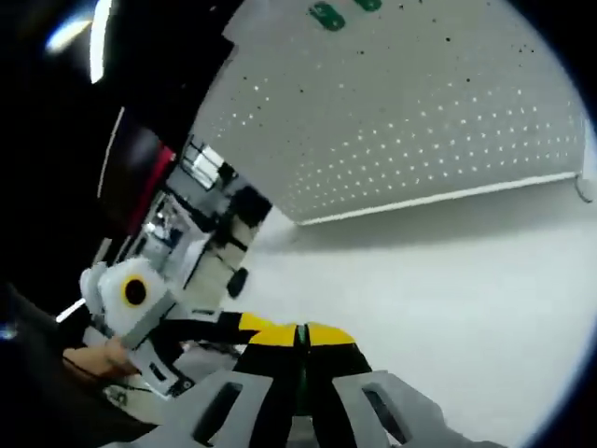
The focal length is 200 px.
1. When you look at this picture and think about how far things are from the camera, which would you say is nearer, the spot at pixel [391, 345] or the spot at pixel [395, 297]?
The spot at pixel [391, 345]
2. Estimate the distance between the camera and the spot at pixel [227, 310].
536 mm
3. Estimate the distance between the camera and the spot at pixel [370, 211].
378 mm
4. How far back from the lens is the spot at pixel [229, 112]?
292 mm
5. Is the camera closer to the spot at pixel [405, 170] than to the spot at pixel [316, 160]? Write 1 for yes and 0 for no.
1
